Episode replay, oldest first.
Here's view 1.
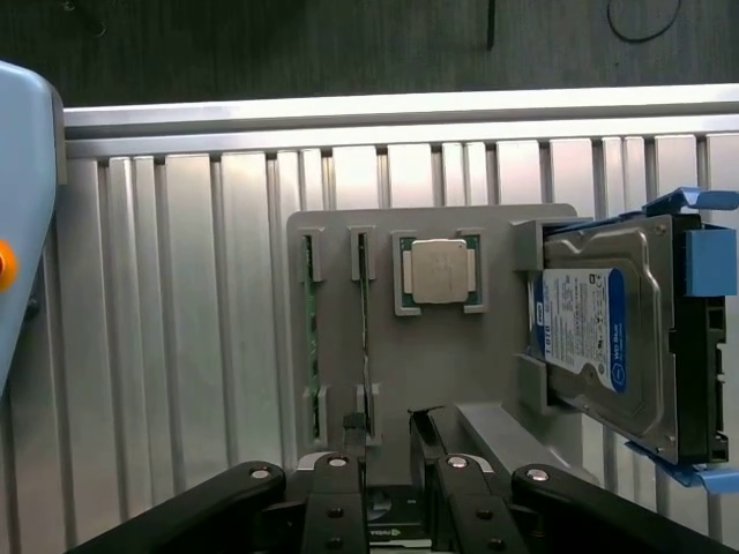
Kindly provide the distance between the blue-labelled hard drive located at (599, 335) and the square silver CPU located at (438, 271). About 112 mm
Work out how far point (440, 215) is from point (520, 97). About 107 mm
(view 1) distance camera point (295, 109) About 325 mm
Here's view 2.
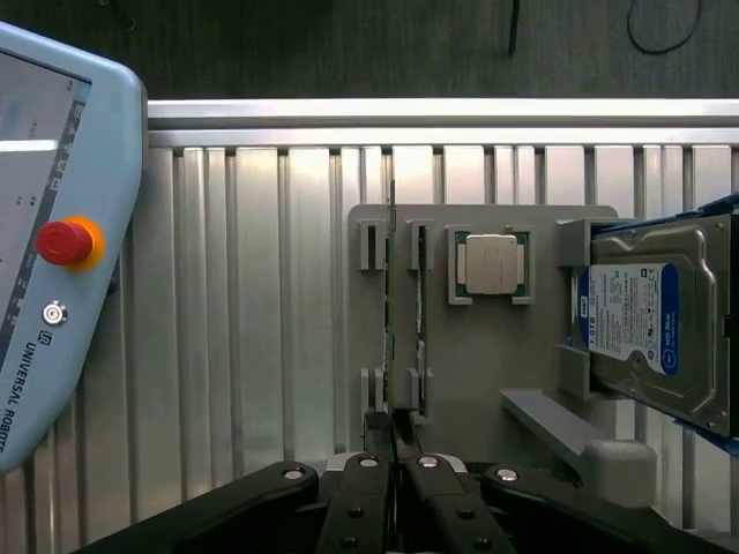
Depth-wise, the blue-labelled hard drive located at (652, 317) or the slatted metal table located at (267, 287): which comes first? The blue-labelled hard drive
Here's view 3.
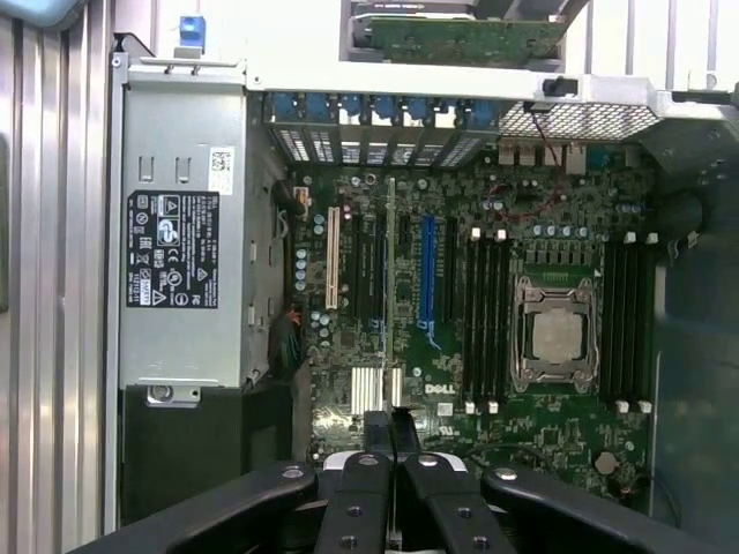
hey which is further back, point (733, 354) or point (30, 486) Point (30, 486)
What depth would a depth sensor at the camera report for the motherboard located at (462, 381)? About 398 mm
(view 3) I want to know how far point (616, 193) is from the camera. About 402 mm
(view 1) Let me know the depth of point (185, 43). About 1130 mm
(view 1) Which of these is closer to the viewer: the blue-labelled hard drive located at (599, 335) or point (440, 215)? The blue-labelled hard drive located at (599, 335)
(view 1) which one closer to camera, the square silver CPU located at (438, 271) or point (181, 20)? The square silver CPU located at (438, 271)
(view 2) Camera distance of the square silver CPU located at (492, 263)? About 332 mm
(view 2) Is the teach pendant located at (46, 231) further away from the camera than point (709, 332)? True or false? True
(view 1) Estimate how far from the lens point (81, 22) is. About 1117 mm
